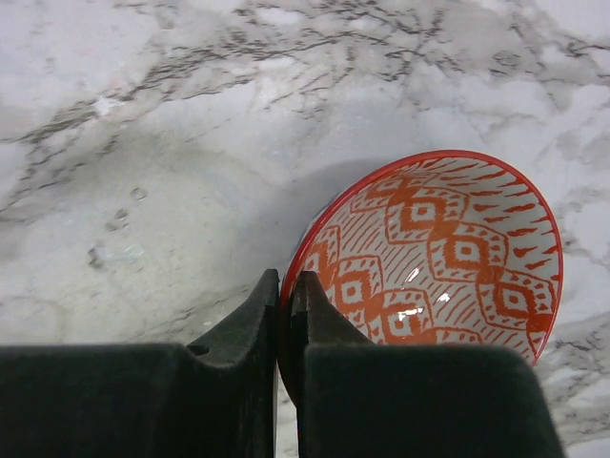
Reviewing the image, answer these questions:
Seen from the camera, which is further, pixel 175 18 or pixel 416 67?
pixel 416 67

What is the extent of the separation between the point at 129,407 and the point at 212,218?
144 mm

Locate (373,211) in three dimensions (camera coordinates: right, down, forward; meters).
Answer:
(0.027, -0.008, 0.155)

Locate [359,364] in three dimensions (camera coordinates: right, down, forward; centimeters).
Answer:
(0.5, 1.2, 3.3)

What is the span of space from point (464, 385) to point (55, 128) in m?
0.173

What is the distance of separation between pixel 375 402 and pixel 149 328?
0.171 metres

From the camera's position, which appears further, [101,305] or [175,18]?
[101,305]

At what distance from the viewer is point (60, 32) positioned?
142 mm

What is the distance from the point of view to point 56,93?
0.147 meters

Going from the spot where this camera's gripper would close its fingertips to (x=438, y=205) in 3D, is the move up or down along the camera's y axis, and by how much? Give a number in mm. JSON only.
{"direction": "up", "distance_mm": 29}

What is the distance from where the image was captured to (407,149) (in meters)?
0.178

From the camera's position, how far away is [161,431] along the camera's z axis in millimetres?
30

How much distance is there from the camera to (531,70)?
0.180 metres

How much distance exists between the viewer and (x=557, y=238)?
0.504 feet

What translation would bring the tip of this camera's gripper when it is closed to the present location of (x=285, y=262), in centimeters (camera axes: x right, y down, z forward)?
(-0.4, -0.3, 3.3)

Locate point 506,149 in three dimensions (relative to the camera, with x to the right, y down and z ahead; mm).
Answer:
(101, -41, 188)

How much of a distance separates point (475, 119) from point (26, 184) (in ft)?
0.664

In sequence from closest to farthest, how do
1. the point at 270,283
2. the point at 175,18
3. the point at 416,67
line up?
the point at 270,283, the point at 175,18, the point at 416,67

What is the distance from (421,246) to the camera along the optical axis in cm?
16.9

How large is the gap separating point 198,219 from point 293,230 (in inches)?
1.71

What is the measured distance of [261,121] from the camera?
0.163m

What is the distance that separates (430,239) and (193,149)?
0.111 meters

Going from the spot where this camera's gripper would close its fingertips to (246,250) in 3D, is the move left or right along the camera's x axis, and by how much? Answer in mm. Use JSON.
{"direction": "left", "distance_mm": 22}

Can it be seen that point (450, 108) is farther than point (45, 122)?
Yes

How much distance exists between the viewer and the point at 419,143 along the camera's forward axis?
7.04 inches

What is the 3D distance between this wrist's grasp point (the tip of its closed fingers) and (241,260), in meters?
0.038

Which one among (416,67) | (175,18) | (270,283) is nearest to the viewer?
(270,283)
